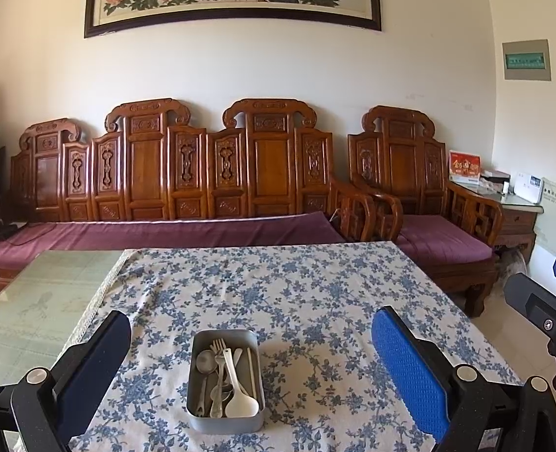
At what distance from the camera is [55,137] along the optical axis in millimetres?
1446

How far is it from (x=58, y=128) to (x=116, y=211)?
0.689 metres

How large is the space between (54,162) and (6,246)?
621 millimetres

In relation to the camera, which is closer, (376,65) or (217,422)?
(217,422)

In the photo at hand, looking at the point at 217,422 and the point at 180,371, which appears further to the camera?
the point at 180,371

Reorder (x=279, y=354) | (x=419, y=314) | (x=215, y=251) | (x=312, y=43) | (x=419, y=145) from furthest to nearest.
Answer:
(x=419, y=145) → (x=312, y=43) → (x=215, y=251) → (x=419, y=314) → (x=279, y=354)

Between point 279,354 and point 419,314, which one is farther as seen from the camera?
point 419,314

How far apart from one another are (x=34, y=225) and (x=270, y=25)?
187.4 cm

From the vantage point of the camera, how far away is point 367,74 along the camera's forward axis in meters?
1.603

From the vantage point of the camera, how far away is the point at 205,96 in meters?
1.556

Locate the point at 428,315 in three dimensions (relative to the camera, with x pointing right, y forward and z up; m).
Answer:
(0.394, 0.688, -0.228)

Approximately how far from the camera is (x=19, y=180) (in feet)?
4.724

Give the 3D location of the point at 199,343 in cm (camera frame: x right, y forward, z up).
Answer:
(-15.1, 54.6, -23.1)

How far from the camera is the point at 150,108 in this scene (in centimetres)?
149.7

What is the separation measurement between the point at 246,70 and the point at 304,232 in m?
0.956

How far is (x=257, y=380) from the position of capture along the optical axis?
0.503 m

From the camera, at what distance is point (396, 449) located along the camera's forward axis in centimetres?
35.6

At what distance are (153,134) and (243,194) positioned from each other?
620 mm

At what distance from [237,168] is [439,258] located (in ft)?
3.712

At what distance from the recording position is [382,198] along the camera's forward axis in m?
1.248

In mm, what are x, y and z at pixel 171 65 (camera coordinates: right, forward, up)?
(-590, 1468, 920)

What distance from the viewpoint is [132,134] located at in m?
1.521

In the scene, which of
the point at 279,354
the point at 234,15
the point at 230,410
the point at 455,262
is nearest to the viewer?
the point at 230,410
